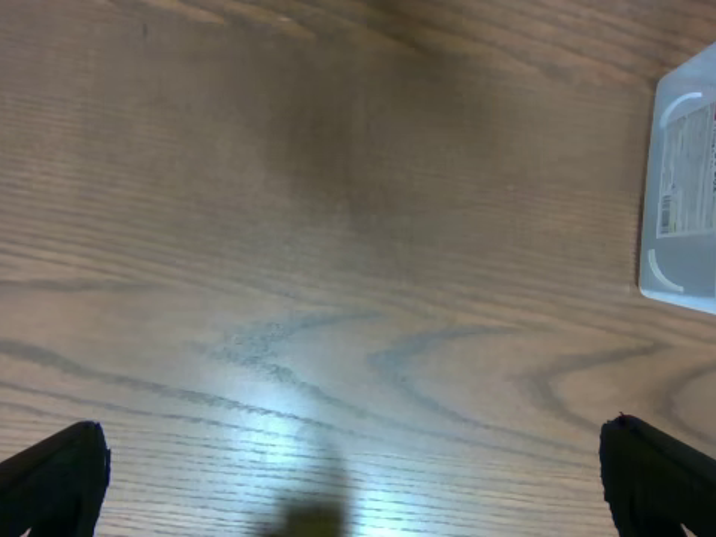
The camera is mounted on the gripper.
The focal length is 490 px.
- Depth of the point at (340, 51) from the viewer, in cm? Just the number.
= 33.5
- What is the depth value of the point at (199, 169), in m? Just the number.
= 0.330
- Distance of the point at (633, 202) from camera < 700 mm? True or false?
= true
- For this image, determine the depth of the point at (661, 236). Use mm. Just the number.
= 319
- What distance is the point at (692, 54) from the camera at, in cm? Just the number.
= 35.1
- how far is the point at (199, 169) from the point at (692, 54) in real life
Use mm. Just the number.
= 369
